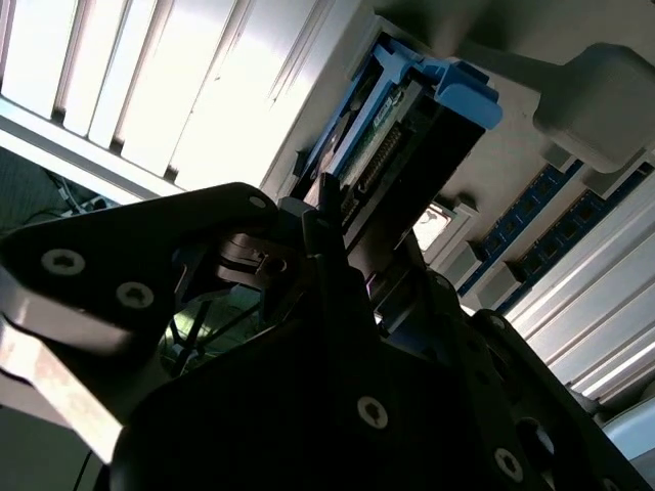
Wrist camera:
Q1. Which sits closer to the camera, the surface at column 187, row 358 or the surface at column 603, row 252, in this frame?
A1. the surface at column 603, row 252

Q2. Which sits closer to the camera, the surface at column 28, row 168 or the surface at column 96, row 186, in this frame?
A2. the surface at column 96, row 186

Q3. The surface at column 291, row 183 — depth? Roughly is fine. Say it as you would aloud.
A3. two hundred sixty-two millimetres

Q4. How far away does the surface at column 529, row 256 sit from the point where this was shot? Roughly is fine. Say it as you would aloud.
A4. two hundred ninety-six millimetres

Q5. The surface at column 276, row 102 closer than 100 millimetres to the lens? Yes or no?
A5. no

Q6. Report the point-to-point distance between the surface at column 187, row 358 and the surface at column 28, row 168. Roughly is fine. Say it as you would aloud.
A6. seven hundred forty-two millimetres

